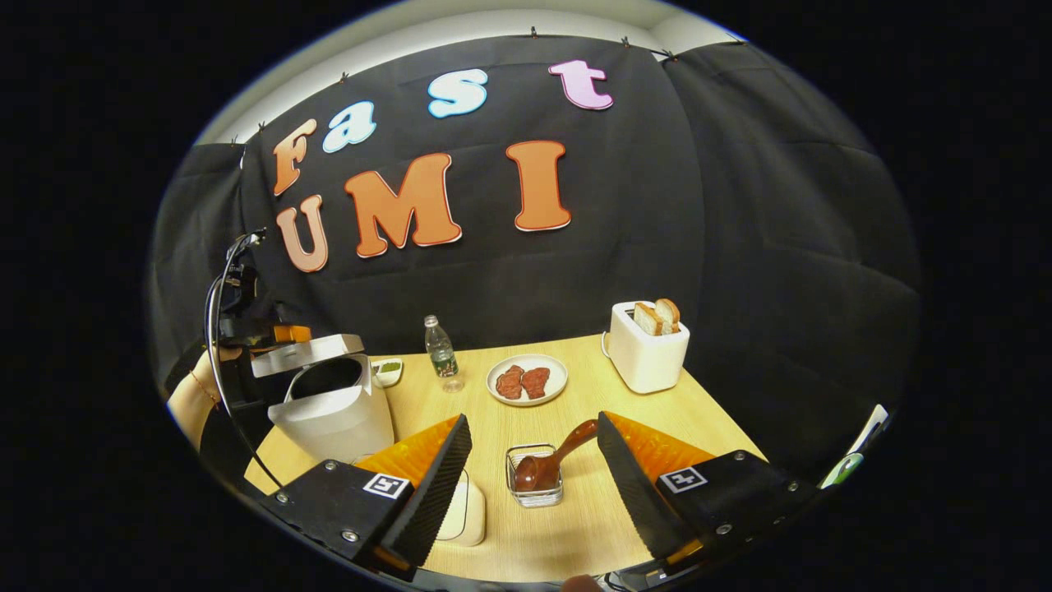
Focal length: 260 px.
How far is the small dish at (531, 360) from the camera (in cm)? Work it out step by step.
True size ≈ 20.6 cm
Opposite edges: (486, 380), (566, 380)
Apparent size = 566 - 486 = 80 px
Depth = focal length * true size / apparent size = 260 * 20.6 / 80 = 67.0 cm
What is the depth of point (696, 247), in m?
0.75
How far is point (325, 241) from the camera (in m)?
0.70
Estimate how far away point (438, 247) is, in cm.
74.9
